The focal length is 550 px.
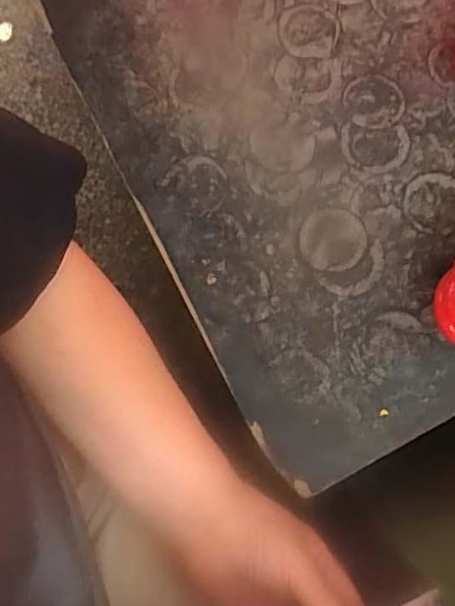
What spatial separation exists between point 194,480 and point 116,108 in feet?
1.268

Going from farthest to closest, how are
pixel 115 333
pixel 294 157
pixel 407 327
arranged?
1. pixel 294 157
2. pixel 407 327
3. pixel 115 333

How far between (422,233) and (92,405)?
338 mm

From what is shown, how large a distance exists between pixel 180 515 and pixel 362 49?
1.595ft

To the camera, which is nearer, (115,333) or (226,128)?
(115,333)

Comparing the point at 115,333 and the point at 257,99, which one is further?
the point at 257,99

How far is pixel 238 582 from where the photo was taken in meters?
0.391

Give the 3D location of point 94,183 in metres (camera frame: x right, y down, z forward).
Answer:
(-0.258, -0.240, 1.103)

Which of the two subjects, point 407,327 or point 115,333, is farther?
point 407,327

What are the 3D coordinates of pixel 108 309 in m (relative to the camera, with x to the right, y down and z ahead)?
(-0.079, 0.003, 0.386)

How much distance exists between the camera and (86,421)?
0.391m

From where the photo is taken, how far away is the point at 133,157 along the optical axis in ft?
1.868

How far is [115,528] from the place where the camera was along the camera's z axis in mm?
408

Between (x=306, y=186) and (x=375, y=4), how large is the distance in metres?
0.229

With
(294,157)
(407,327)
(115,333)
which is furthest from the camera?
(294,157)

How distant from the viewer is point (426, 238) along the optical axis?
0.518 metres

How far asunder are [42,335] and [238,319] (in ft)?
0.674

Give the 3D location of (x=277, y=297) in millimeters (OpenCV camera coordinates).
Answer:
(49, -6, 525)

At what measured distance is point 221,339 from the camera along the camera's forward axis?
20.47 inches

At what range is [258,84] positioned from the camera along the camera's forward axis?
1.883 ft

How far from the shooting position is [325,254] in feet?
1.726

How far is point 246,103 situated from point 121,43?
0.155 m

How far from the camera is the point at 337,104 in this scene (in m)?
0.561
